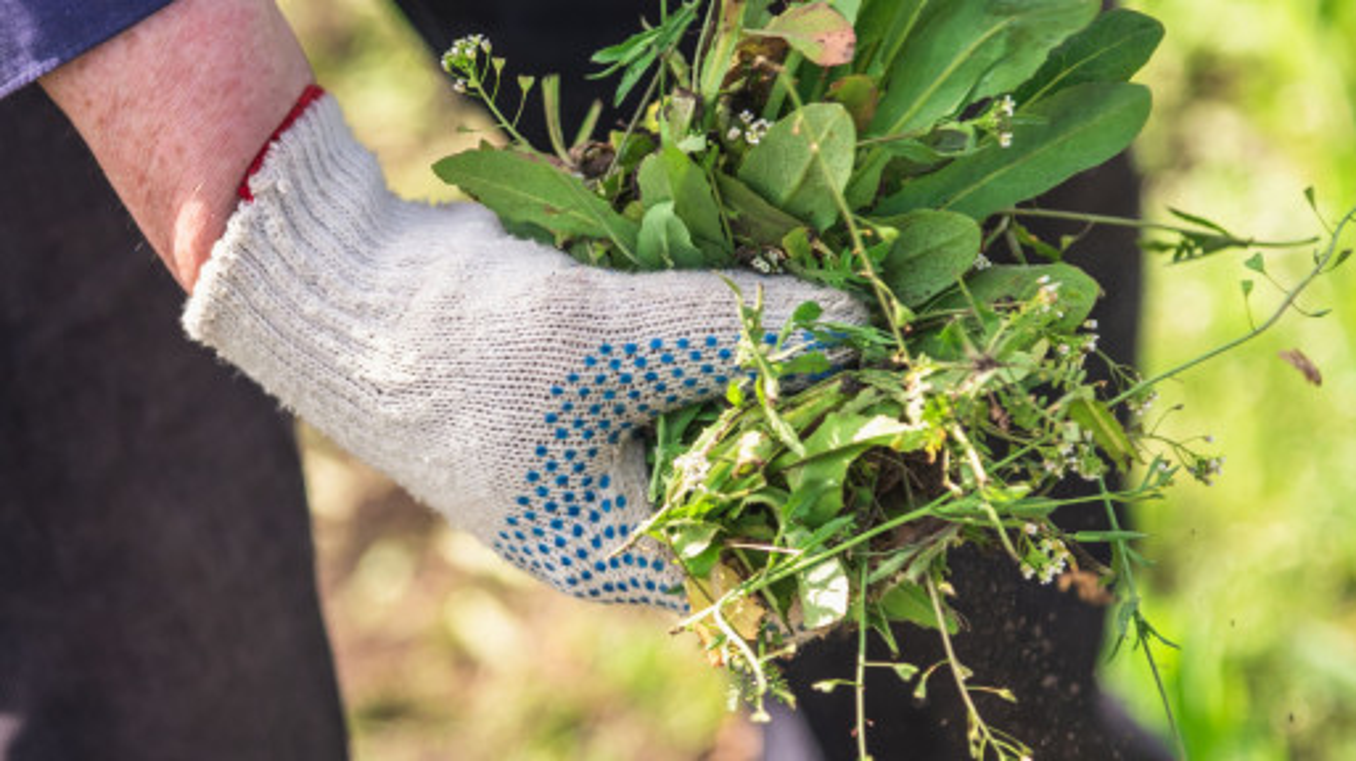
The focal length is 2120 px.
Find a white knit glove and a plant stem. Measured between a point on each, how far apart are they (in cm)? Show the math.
White knit glove: at (469, 352), depth ≈ 66.7 cm
Plant stem: at (1153, 225), depth ≈ 64.8 cm
Offset across the image ≈ 21.4 cm
Depth offset = 66.7 - 64.8 = 1.9 cm
Total distance = sqrt(offset across the image^2 + depth offset^2) = sqrt(21.4^2 + 1.9^2) = 21.5 cm
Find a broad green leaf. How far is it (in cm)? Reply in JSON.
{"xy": [1034, 151], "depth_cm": 64.7}
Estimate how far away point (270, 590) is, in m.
0.92
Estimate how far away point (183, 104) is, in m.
0.68
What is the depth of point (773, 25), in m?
0.61
